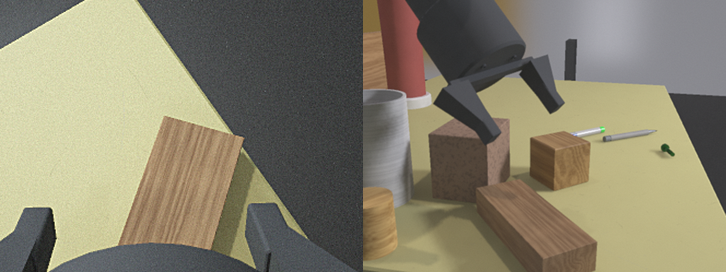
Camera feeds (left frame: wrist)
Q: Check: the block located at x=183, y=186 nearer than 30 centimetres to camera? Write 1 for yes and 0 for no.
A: 1
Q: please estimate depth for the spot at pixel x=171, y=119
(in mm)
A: 243 millimetres
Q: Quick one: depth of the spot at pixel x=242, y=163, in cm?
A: 26 centimetres
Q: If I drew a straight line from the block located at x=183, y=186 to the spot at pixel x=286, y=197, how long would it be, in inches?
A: 33 inches
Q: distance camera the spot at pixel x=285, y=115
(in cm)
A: 109 centimetres
